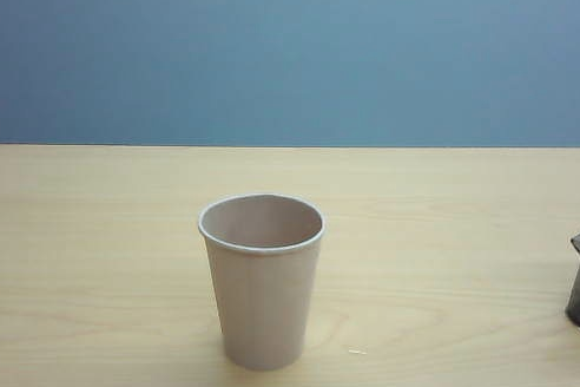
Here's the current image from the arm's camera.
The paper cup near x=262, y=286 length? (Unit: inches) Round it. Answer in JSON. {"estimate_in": 4}
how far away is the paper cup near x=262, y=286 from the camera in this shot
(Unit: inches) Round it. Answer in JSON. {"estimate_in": 12}
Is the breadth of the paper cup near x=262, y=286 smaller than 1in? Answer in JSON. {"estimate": false}
